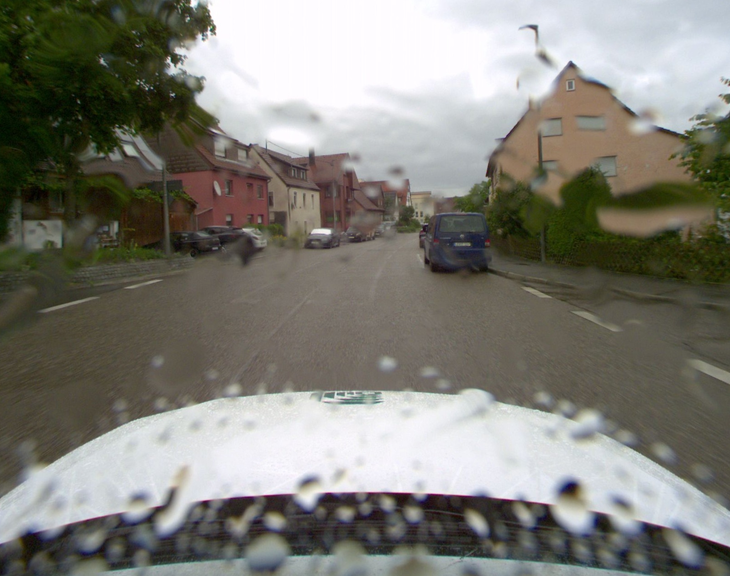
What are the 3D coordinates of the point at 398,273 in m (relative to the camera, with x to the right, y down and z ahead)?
(1.03, -0.49, 14.59)

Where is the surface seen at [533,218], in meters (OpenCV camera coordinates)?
(6.26, -2.61, 16.82)

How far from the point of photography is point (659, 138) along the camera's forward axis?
25308 mm

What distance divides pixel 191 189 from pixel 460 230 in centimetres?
2062

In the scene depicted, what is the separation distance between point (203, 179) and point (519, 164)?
20.3 metres

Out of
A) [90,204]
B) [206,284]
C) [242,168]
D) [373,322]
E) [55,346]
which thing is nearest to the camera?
[55,346]

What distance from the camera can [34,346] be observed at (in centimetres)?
586

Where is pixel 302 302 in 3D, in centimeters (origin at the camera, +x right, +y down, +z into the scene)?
(-129, 27, 901)

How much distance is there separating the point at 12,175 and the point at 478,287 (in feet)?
54.4

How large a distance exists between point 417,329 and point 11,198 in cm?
1675

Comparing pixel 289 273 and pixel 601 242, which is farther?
pixel 289 273

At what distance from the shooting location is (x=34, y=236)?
53.7 ft

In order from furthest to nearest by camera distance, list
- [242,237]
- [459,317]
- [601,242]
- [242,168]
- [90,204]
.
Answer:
[242,168], [242,237], [90,204], [601,242], [459,317]

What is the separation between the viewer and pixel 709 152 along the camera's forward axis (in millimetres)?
16046

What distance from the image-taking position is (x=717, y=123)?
46.6 ft

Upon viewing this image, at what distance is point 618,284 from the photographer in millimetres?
10604

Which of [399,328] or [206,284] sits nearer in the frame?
[399,328]

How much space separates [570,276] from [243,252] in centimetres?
1793

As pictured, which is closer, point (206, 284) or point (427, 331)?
point (427, 331)

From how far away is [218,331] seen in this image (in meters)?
6.66

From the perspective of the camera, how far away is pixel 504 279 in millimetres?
12931

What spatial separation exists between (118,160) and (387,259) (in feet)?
46.7

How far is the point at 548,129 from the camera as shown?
87.3ft
